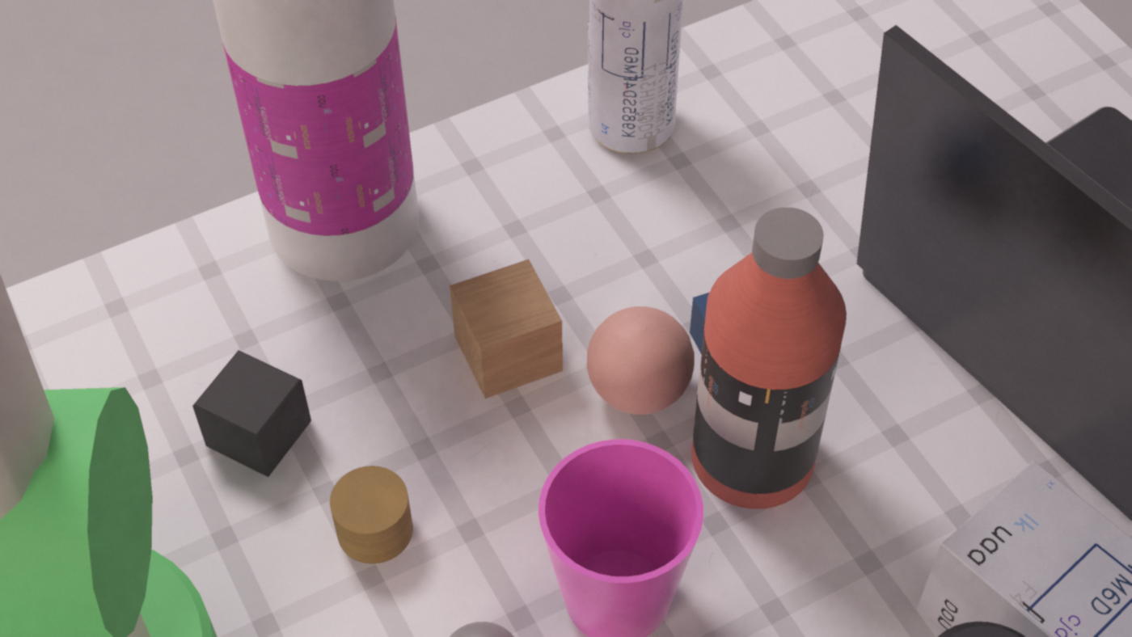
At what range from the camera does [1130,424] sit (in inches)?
30.50

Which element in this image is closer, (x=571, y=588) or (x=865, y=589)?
(x=571, y=588)

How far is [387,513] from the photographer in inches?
31.37

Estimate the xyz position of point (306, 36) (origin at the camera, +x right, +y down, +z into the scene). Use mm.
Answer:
(-123, -134, 774)

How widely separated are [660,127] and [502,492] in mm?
255

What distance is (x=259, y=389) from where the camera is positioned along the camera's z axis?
0.830m

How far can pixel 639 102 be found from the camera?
94.1 centimetres

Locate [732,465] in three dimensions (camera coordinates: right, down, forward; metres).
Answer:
(0.082, 0.073, 0.806)

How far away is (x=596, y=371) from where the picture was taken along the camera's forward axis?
2.753 feet

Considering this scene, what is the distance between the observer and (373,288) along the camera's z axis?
920 millimetres

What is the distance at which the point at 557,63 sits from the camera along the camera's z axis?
2.326 metres

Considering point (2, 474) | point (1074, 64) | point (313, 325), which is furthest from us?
point (1074, 64)

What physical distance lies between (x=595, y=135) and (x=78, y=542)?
472 millimetres

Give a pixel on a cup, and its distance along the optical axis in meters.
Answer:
(619, 534), 0.805 meters

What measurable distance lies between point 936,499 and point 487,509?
0.756 feet

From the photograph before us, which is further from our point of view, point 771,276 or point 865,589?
point 865,589

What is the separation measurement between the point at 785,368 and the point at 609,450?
92 mm

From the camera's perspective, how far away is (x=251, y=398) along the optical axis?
82.7 centimetres
